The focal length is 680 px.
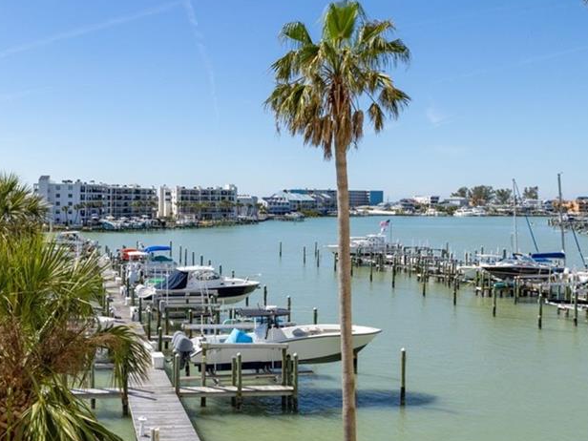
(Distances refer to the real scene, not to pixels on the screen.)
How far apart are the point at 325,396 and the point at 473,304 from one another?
31.4 meters

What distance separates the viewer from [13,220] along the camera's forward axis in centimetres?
1439

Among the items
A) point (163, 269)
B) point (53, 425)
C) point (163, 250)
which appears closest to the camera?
point (53, 425)

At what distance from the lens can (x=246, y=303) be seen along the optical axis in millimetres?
53596

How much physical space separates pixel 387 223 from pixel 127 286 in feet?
108

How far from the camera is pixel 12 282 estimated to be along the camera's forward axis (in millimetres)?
5655

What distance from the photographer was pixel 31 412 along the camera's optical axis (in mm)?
5252

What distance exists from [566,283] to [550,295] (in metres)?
2.55

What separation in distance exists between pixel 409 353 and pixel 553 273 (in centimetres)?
2941

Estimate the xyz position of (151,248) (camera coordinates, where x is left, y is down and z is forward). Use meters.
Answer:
(14.73, 2.93, 67.52)

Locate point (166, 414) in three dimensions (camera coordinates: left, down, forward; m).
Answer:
(4.25, 6.34, 21.83)

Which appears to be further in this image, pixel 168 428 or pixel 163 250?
pixel 163 250

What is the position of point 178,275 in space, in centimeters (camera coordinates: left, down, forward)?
(830, 390, 4714)

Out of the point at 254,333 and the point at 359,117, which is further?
the point at 254,333

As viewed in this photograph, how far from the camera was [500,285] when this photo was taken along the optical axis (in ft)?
206

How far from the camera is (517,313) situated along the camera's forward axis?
53.3 m

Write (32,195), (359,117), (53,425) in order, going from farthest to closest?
(32,195) → (359,117) → (53,425)

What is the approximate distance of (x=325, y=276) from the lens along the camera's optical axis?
77473 mm

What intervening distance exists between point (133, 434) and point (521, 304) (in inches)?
1657

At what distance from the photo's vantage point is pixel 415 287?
6708 cm

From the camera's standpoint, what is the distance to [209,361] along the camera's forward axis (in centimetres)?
2780

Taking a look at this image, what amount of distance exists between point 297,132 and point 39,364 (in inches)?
267

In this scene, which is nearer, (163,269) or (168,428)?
(168,428)
